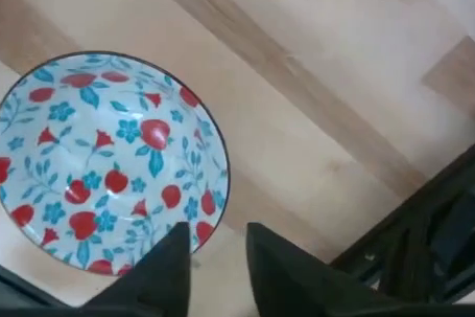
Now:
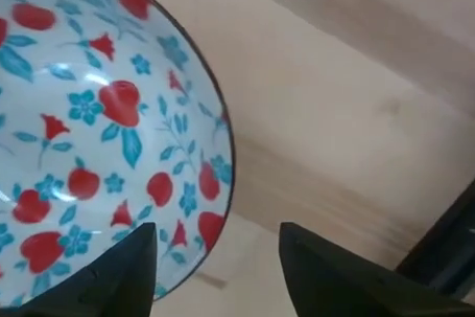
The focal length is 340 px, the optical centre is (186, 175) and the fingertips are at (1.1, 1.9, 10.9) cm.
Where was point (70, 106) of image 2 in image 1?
[118, 128]
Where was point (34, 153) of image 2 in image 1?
[85, 154]
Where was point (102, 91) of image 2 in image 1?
[144, 123]
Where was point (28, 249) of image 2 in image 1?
[74, 222]
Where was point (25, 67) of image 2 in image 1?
[95, 99]
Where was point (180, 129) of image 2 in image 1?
[193, 161]
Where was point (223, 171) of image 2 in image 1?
[219, 200]
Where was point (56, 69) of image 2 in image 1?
[116, 104]
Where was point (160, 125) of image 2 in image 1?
[180, 154]
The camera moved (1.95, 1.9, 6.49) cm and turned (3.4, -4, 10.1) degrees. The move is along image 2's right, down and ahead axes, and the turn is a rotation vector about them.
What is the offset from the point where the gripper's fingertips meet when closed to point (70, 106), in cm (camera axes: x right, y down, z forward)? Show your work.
In image 1: (118, 128)
Lens distortion: small
Without the rotation = (118, 128) rotated by (-3.4, 4, -10.1) degrees = (137, 159)
Parallax in x = 137 - 70 = 67 px
Pixels from centre = 137 - 186 = -49 px
Depth = (focal length × move right - pixels from centre × move ahead) / parallax = (340 × 1.95 - (-49) × 6.49) / 67 = (663 - (-318.01)) / 67 = 981.01 / 67 = 14.6 cm
Right of the camera = (x - centre x) × depth / focal length = (70 - 186) × 14.6 / 340 = -5.0 cm
Down from the camera = (y - centre y) × depth / focal length = (106 - 175) × 14.6 / 340 = -3.0 cm
Offset = (right, down, depth) - fingertips = (-5.0, -3.0, 14.6) - (1.1, 1.9, 10.9) = (-6.1, -4.9, 3.7) cm
If I closed now, would that point be between the fingertips? no
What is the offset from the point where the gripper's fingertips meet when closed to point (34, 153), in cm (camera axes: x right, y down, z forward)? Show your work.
In image 1: (85, 154)
Lens distortion: small
Without the rotation = (85, 154) rotated by (-3.4, 4, -10.1) degrees = (110, 190)
Parallax in x = 110 - 34 = 76 px
Pixels from centre = 110 - 186 = -76 px
Depth = (focal length × move right - pixels from centre × move ahead) / parallax = (340 × 1.95 - (-76) × 6.49) / 76 = (663 - (-493.24)) / 76 = 1156.24 / 76 = 15.2 cm
Right of the camera = (x - centre x) × depth / focal length = (34 - 186) × 15.2 / 340 = -6.8 cm
Down from the camera = (y - centre y) × depth / focal length = (153 - 175) × 15.2 / 340 = -1.0 cm
Offset = (right, down, depth) - fingertips = (-6.8, -1.0, 15.2) - (1.1, 1.9, 10.9) = (-7.9, -2.9, 4.3) cm
If I closed now, would that point be between the fingertips? no
